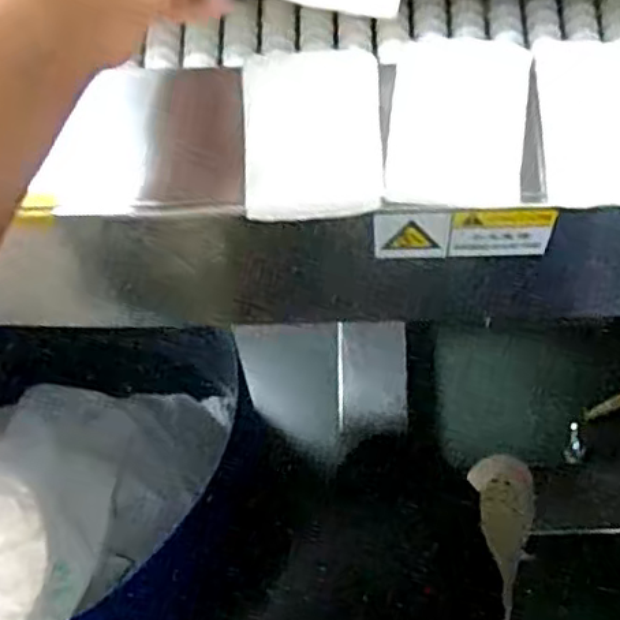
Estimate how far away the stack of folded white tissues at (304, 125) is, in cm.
43.4
